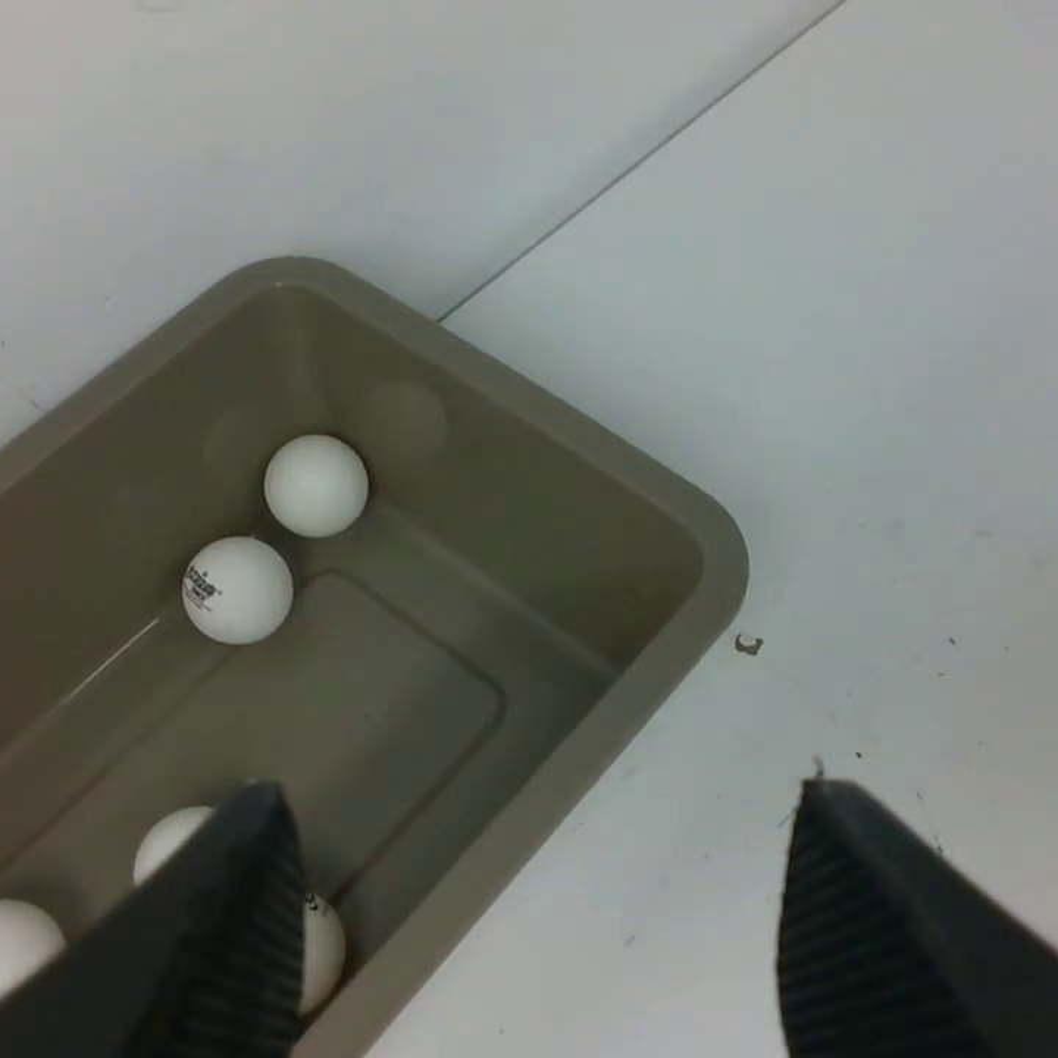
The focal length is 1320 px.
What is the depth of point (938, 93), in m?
0.678
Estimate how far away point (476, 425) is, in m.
0.457
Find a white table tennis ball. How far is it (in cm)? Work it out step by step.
Position in the image: (234, 589)
Opposite edges: (182, 590), (293, 590)
Size in pixels = 293 - 182 = 111 px
Actual size: about 3.9 cm
Depth = focal length * actual size / size in pixels = 1320 * 3.9 / 111 = 46.4 cm
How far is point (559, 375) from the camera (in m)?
0.573
